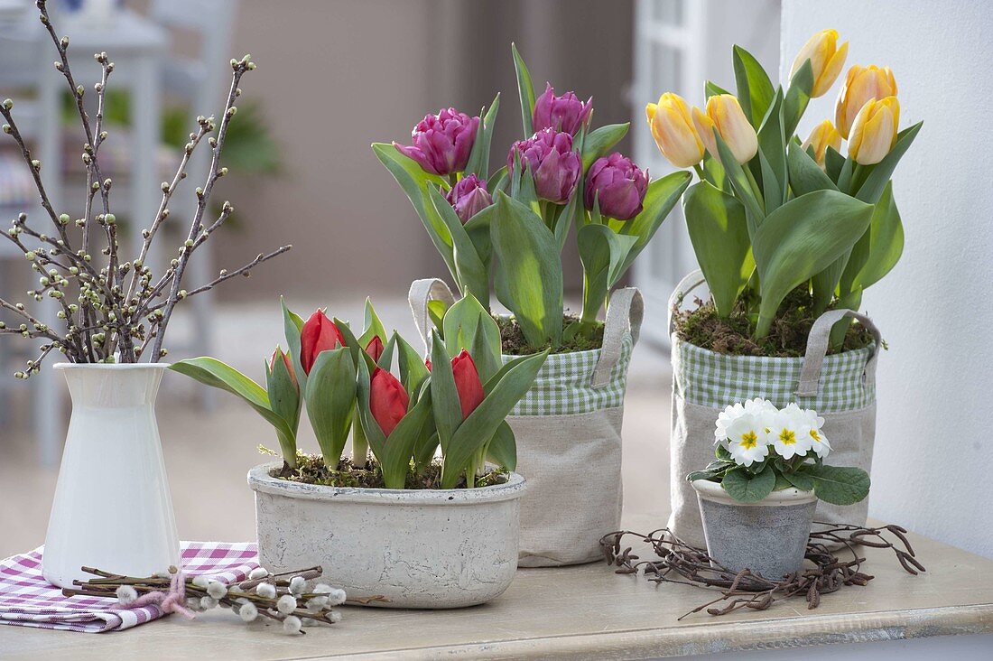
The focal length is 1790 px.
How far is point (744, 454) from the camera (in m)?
1.439
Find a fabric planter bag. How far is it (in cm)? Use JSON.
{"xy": [567, 436], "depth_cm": 155.1}
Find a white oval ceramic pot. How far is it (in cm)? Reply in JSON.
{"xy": [394, 539], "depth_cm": 139.8}
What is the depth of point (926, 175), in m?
1.713
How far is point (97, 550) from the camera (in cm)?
142.5
